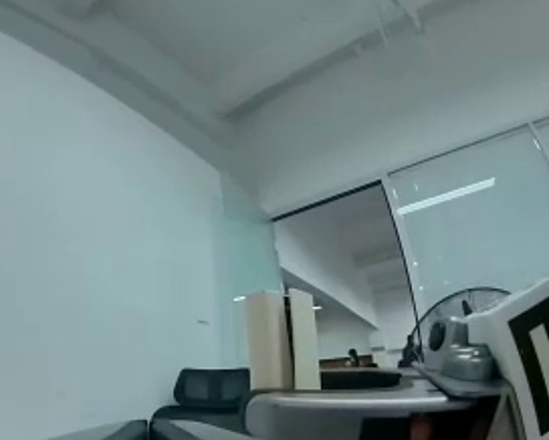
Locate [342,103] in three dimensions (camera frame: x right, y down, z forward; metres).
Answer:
(0.631, -1.025, 2.879)

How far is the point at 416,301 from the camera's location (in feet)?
6.888

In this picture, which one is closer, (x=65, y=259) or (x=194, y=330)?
(x=65, y=259)

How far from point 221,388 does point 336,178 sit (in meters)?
1.946

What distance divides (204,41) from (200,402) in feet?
8.788

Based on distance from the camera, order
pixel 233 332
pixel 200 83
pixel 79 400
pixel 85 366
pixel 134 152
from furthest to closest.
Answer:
pixel 200 83, pixel 233 332, pixel 134 152, pixel 85 366, pixel 79 400

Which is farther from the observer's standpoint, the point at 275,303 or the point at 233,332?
the point at 233,332

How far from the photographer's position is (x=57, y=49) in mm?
1450

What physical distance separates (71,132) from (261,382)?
1.412 meters

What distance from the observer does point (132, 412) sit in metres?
0.943

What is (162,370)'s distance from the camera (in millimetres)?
1169

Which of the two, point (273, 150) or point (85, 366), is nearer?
point (85, 366)

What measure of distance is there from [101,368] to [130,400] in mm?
194

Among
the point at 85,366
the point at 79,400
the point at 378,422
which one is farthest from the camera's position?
the point at 85,366

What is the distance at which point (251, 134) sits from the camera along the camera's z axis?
3.173m

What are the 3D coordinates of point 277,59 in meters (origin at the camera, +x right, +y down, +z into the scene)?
(0.095, -1.413, 2.738)

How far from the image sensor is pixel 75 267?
94.5 cm

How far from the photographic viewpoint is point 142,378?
105.0cm

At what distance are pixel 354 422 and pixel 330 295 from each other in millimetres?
4648

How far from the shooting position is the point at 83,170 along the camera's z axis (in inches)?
45.05

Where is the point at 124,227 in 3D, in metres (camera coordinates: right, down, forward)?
(-0.656, 0.016, 1.251)

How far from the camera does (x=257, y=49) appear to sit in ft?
8.876

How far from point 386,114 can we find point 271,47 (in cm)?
111.7
